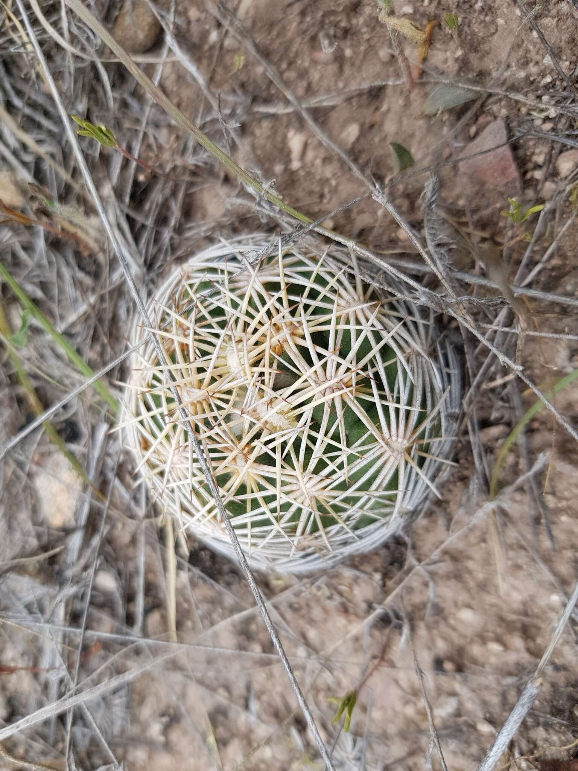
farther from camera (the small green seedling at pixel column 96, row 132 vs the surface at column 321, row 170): The surface at column 321, row 170
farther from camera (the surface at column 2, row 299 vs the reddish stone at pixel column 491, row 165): The surface at column 2, row 299
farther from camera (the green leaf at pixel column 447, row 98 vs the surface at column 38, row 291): The surface at column 38, row 291
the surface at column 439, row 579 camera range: 18.6 centimeters
